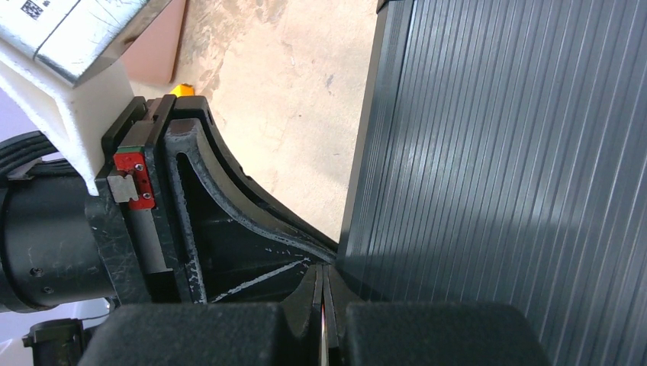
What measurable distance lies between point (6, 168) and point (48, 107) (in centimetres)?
4.9

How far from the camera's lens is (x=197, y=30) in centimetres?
42.4

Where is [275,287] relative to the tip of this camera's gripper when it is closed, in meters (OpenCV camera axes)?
(-0.023, 0.012, 0.012)

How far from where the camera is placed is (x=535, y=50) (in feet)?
0.328

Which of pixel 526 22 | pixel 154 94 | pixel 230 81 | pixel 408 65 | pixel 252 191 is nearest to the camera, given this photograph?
pixel 526 22

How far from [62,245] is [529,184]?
0.156 meters

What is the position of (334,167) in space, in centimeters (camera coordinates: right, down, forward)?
(0.4, -1.7, 27.8)

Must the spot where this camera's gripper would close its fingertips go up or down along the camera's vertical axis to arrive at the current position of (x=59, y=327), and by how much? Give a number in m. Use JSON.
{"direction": "down", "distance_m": 0.147}

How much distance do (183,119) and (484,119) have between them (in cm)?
10.5

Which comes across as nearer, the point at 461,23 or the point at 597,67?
the point at 597,67

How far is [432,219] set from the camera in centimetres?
12.1

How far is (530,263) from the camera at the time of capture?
10.1 cm

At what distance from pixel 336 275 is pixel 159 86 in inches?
18.95

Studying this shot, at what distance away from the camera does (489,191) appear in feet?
0.356

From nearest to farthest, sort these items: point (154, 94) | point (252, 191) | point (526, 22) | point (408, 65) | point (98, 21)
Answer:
point (98, 21) → point (526, 22) → point (408, 65) → point (252, 191) → point (154, 94)

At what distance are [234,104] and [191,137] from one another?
0.280 m

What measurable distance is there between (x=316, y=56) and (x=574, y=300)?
26.2 centimetres

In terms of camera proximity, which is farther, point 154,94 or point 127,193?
point 154,94

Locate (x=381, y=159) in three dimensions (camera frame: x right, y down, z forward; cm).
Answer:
(2.1, -1.1, 13.5)

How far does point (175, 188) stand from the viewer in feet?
0.366

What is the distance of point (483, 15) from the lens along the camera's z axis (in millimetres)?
110

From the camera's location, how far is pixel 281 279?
0.520 feet

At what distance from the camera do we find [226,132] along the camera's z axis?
38.0cm

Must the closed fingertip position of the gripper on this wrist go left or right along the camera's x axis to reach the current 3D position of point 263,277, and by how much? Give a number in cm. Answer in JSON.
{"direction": "left", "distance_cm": 2.9}

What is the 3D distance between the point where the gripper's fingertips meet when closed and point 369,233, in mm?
27

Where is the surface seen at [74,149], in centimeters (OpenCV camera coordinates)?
(-7.0, -1.0, 9.0)

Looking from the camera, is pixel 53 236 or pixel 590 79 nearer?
pixel 590 79
